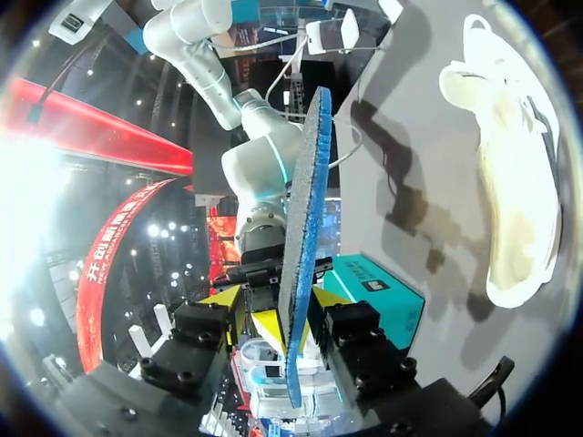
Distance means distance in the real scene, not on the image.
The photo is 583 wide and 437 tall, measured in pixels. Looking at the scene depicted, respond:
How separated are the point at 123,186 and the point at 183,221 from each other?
8.547 feet

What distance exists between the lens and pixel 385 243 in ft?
1.54

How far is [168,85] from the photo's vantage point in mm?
4204

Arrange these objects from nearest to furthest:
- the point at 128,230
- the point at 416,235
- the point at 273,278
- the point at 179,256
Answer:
1. the point at 273,278
2. the point at 416,235
3. the point at 128,230
4. the point at 179,256

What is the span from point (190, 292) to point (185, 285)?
47.1 centimetres

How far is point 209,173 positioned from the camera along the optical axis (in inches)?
91.75

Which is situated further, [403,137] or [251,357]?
[251,357]

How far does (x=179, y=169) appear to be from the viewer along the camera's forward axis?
4694 mm

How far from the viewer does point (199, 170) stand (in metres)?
2.32

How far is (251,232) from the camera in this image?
25.4 cm

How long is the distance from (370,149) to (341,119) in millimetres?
326

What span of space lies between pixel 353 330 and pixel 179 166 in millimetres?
5573

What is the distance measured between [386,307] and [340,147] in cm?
72.5

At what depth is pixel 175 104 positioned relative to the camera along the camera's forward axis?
185.19 inches

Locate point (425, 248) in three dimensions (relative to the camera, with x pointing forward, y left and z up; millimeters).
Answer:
(298, -272, -60)

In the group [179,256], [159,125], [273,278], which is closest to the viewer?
[273,278]

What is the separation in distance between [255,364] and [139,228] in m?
5.16

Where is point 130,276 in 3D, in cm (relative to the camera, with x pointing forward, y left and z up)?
(380.1, 419.3, -158.5)

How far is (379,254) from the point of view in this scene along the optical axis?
1.655 ft

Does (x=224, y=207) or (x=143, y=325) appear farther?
(x=224, y=207)

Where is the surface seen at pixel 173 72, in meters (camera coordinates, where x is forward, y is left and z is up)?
(4.242, 3.755, 4.891)

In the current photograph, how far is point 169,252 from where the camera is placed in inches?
211.41

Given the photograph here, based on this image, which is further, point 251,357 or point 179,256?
point 179,256
